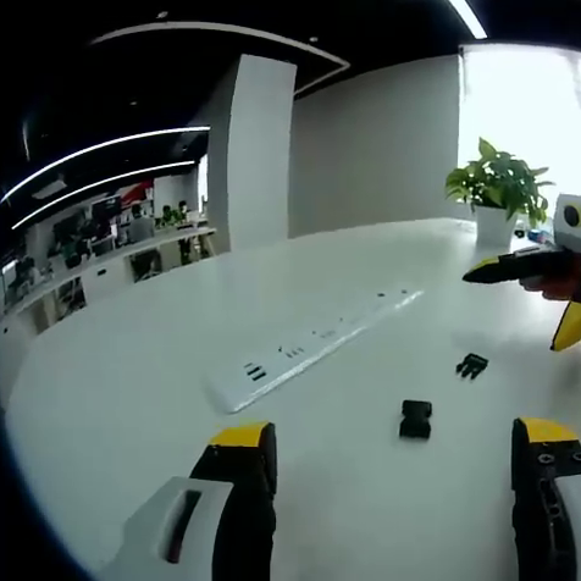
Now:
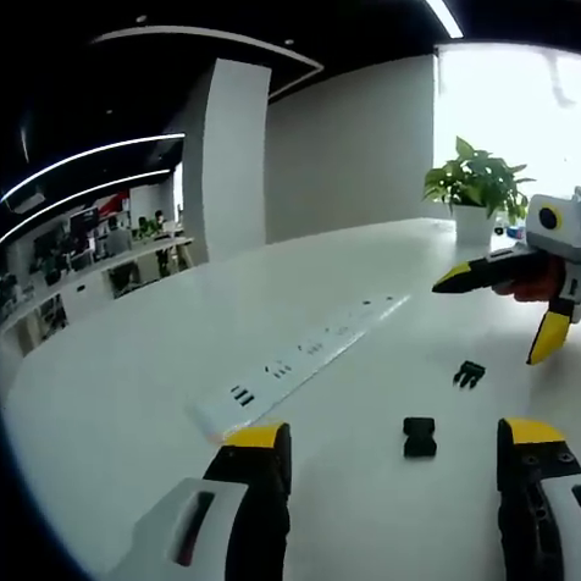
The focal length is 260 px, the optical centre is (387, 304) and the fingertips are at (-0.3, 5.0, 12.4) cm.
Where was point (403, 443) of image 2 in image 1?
[399, 424]
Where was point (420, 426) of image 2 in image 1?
[418, 409]
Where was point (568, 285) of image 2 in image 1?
out of view
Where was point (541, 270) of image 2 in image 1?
[567, 269]
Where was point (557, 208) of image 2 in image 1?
[580, 206]
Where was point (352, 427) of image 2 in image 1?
[354, 407]
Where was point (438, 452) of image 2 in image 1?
[433, 434]
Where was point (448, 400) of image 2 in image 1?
[452, 391]
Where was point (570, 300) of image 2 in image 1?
out of view
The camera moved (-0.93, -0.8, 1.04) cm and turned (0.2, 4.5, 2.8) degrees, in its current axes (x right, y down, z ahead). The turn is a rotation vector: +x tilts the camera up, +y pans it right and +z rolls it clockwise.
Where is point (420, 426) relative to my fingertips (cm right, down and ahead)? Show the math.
In image 1: (418, 409)
Lens distortion: too large to triangulate
Depth by eye: about 15.4 cm
Right of the camera: about 2.1 cm
Down from the camera: about 7.9 cm
Offset = (right, down, depth) - fingertips = (2.1, 7.9, 15.4) - (-0.3, 5.0, 12.4) = (2.4, 2.9, 3.0) cm
If I closed now, would that point be between the fingertips? no
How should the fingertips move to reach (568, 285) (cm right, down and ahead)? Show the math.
In image 1: out of view, so can't triangulate
Depth by eye: about 20.5 cm
Right of the camera: about 17.3 cm
Down from the camera: about -1.9 cm
Offset = (right, down, depth) - fingertips = (17.3, -1.9, 20.5) - (-0.3, 5.0, 12.4) = (17.6, -6.9, 8.1) cm
If I closed now, would that point be between the fingertips? no
